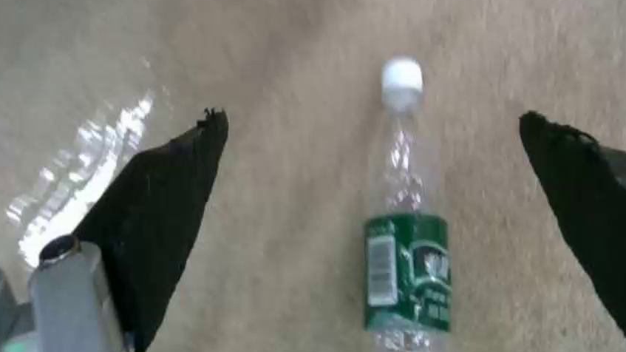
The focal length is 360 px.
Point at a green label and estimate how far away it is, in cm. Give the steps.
Location: (409, 275)
Opposite edges: (366, 271), (450, 272)
Apparent size = √((450 - 366)² + (272 - 271)²) = 84 px
Real size ≈ 5.3 cm
Depth = focal length × real size / apparent size = 360 × 5.3 / 84 = 22.7 cm
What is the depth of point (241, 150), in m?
0.286
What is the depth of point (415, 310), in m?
0.210
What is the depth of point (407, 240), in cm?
22.0
